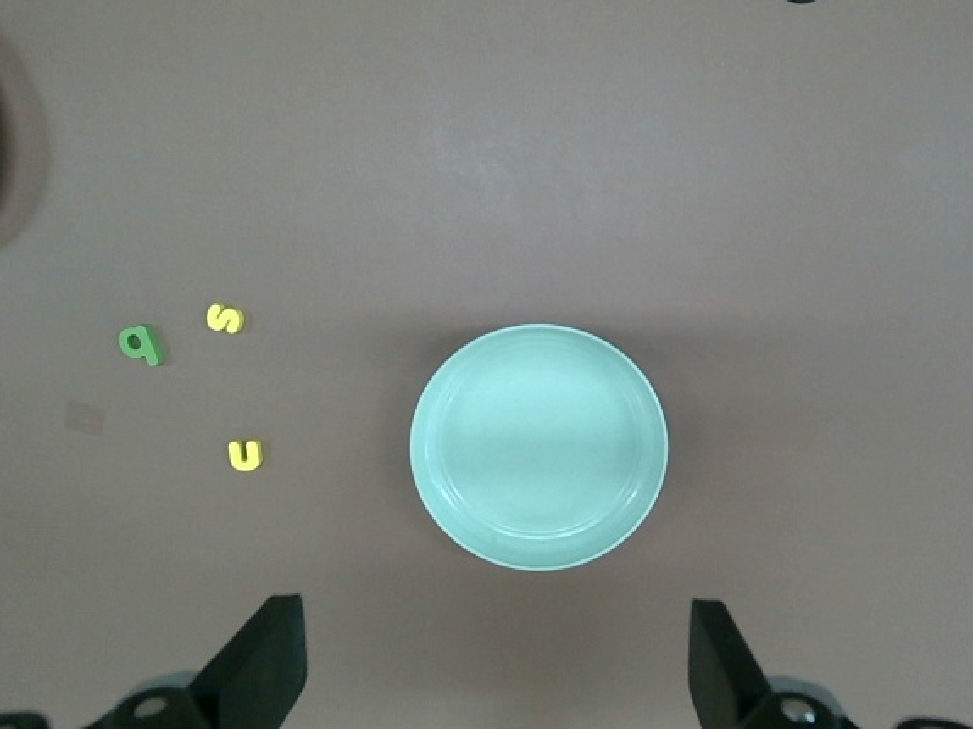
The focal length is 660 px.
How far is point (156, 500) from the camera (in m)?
0.537
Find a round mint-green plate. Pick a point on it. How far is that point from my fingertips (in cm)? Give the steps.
Where the fingertips would meet: at (503, 616), depth ≈ 16.4 cm
Round mint-green plate: at (539, 426), depth ≈ 52.0 cm
Ahead = object depth − fingertip depth = 52.0 − 16.4 = 35.6 cm
Right of the fingertips ≈ 0.5 cm
Down from the fingertips ≈ -2.1 cm
Distance = √(ahead² + right² + down²) = √(35.6² + 0.5² + (-2.1)²) = 35.7 cm
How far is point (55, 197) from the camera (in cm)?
48.8
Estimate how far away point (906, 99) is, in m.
0.479
